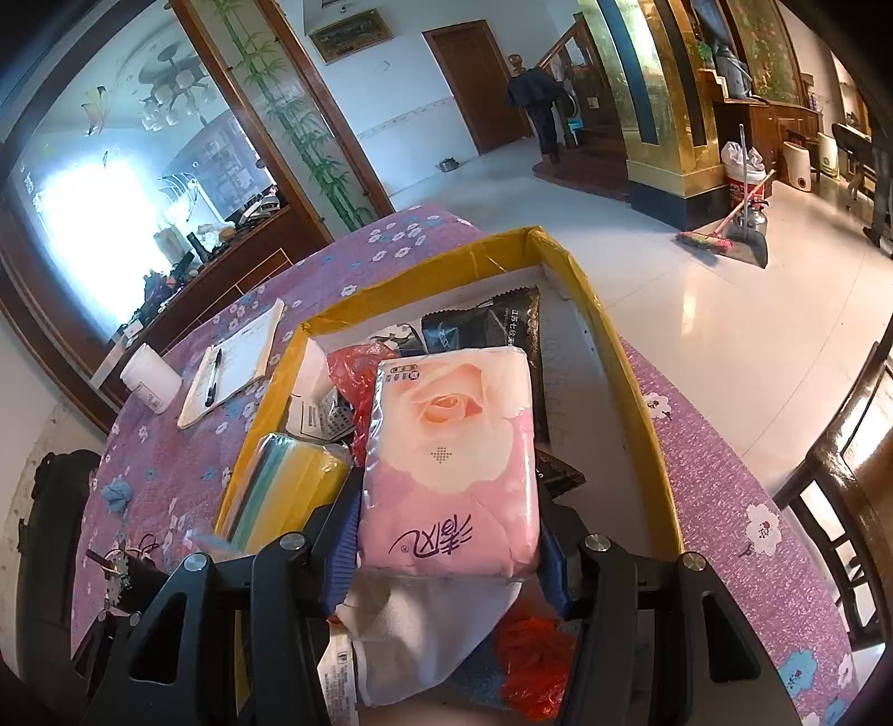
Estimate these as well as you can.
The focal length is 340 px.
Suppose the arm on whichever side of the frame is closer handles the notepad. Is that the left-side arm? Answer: Yes
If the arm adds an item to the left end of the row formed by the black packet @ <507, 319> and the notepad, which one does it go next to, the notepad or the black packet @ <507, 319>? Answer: The notepad
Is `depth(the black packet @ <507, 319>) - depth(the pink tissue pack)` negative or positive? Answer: Positive
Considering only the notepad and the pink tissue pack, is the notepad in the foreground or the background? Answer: The background
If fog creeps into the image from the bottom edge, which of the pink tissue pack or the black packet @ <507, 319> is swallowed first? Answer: The pink tissue pack
